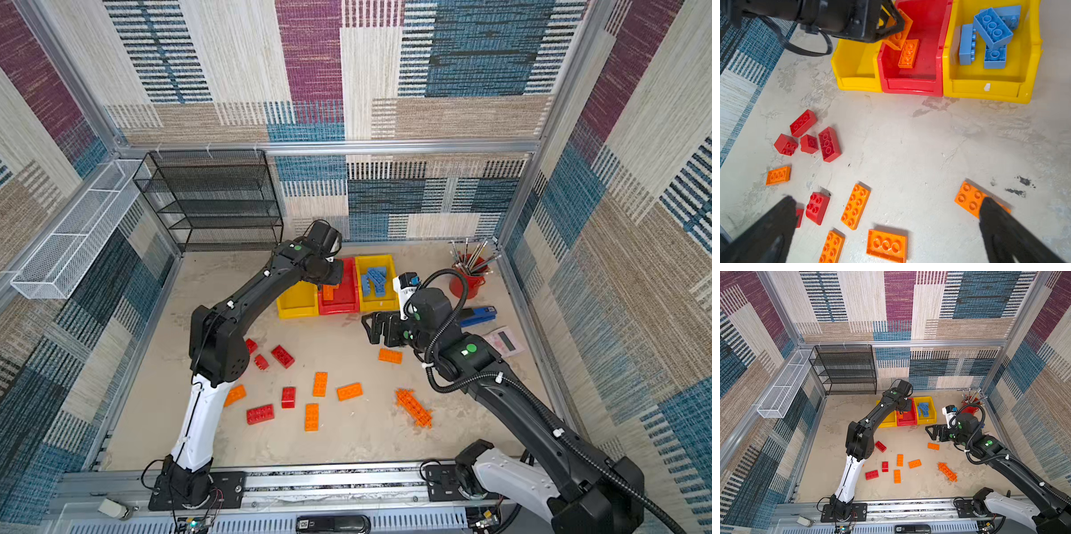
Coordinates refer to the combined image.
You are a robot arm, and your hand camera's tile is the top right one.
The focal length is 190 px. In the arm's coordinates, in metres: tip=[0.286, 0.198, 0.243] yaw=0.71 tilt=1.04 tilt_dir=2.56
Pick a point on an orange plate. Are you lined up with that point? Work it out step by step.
Orange plate: at (968, 197)
Going straight down, the gripper lands at: (952, 214)
Error right in the image ≈ 0.028 m
Error up in the image ≈ 0.020 m
Image right, in the arm's axes = (cos(yaw), sin(yaw)) = (cos(0.71), sin(0.71)) = (0.758, 0.652)
Image up, in the arm's axes = (-sin(yaw), cos(yaw)) = (-0.652, 0.758)
Move = error right * image right + error up * image up = 0.028 * (0.758, 0.652) + 0.020 * (-0.652, 0.758) = (0.008, 0.033) m
Target = tip + move = (0.286, 0.198) + (0.008, 0.033) = (0.294, 0.231) m
Distance to move = sqrt(0.008^2 + 0.033^2) = 0.034 m
Lined up (within 0.02 m)? 0.034 >= 0.02, so no
